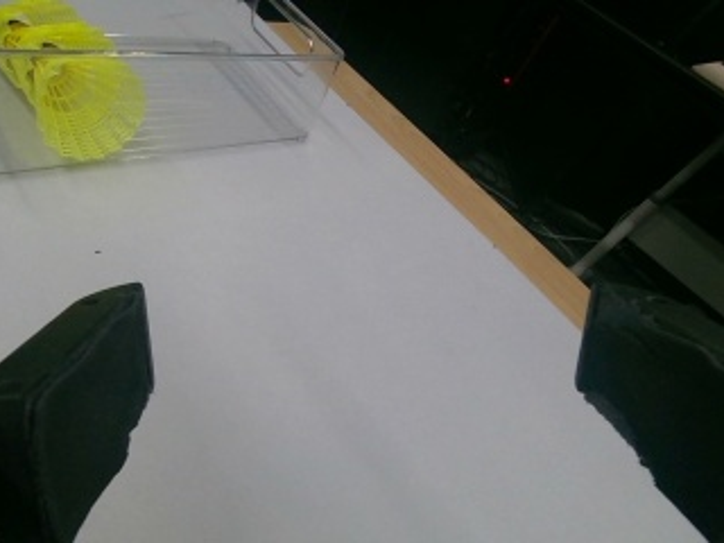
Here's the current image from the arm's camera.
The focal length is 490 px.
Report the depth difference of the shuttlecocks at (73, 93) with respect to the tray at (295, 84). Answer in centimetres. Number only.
-9.8
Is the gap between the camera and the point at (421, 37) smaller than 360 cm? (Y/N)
Y
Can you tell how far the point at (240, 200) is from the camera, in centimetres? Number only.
33.3
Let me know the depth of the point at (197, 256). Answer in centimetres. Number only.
28.5
